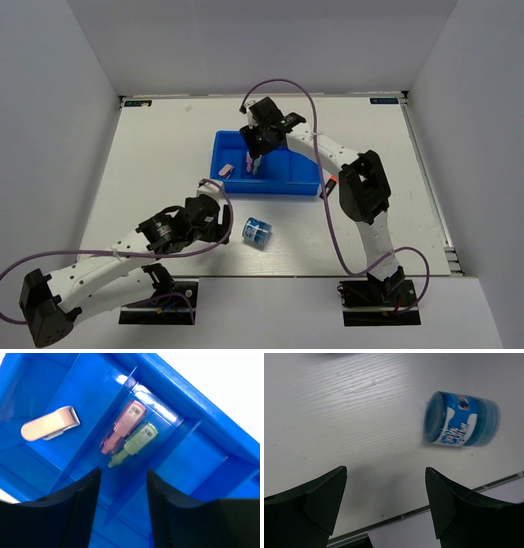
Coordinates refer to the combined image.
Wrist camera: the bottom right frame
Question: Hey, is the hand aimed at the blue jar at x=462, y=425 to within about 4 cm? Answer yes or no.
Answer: No

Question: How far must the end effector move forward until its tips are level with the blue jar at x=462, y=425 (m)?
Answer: Around 0.052 m

